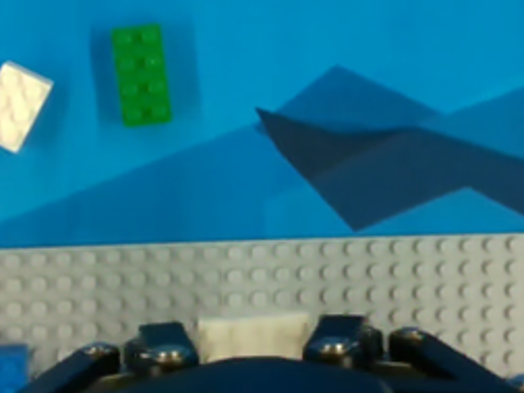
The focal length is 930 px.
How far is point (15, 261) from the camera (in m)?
0.306
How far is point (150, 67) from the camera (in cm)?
29.4
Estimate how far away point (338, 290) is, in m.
0.318
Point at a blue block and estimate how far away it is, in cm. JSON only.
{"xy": [1, 363], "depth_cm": 29.5}
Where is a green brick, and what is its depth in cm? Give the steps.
Position in the image: (135, 42)
Endpoints: (135, 28), (148, 122)
Size in pixels = √((148 − 135)² + (122 − 28)²) = 95 px
Actual size ≈ 3.0 cm
Distance = focal length × actual size / size in pixels = 930 × 3.0 / 95 = 29.4 cm
